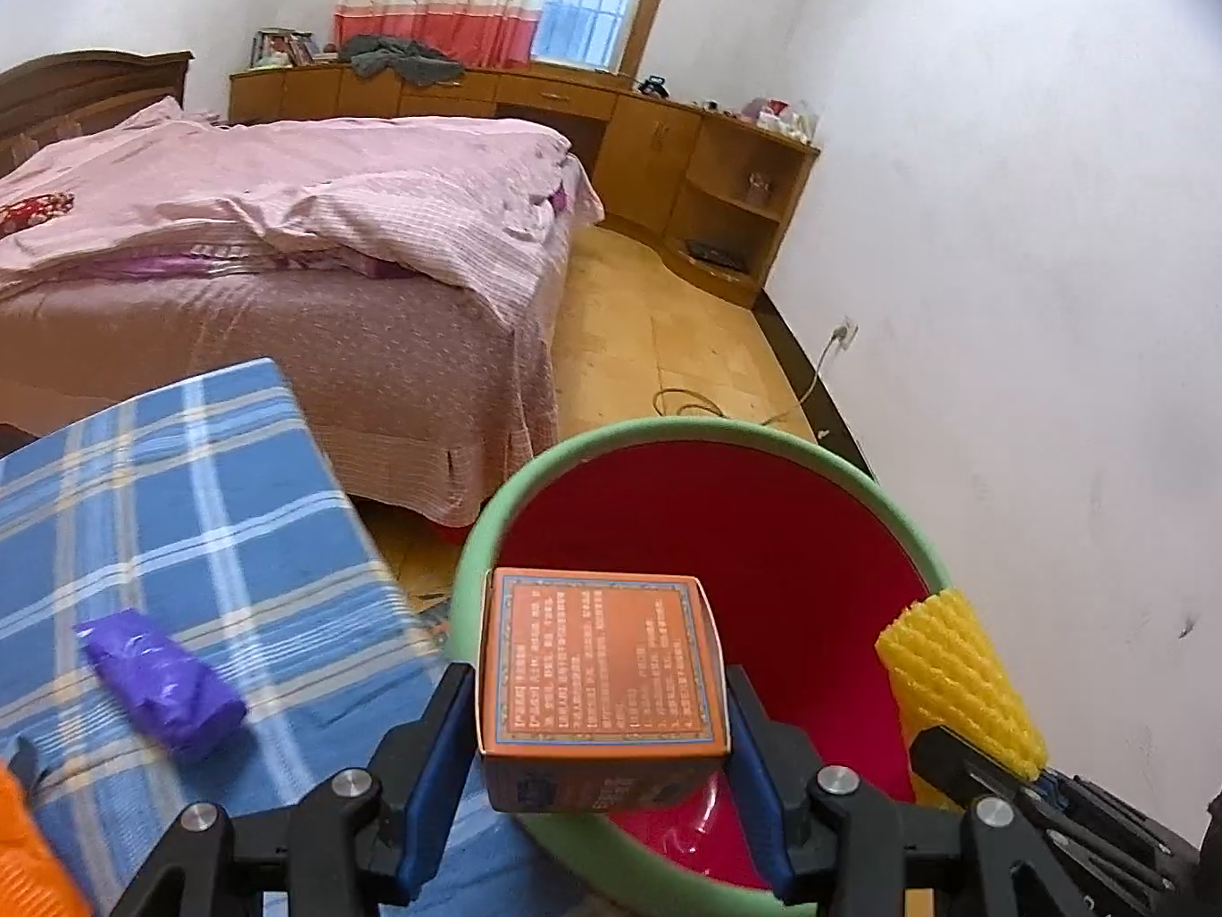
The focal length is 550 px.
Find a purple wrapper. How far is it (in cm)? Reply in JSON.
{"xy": [162, 686], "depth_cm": 12.5}
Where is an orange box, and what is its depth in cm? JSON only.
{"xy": [602, 671], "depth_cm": 10.6}
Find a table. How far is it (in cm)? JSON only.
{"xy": [162, 499], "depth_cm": 20.1}
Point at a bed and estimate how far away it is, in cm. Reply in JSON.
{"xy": [252, 241], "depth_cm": 57.0}
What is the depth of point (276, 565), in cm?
19.8
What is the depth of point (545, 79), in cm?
207.3
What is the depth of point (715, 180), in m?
2.10
